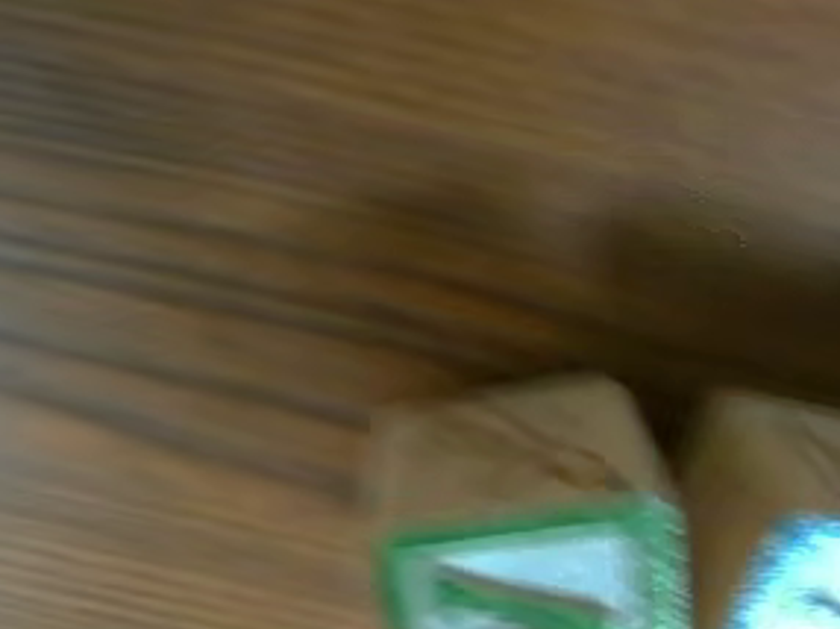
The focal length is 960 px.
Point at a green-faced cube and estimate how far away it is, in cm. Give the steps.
Pixel: (530, 559)
Endpoints: (383, 576), (678, 548)
Size in the image = √((678 − 383)² + (576 − 548)²) = 296 px
Physical size ≈ 2.8 cm
Depth = focal length × physical size ÷ size in the image = 960 × 2.8 ÷ 296 = 9.1 cm
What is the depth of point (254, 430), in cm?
12.3
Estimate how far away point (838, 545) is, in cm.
8.9
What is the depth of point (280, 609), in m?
0.135
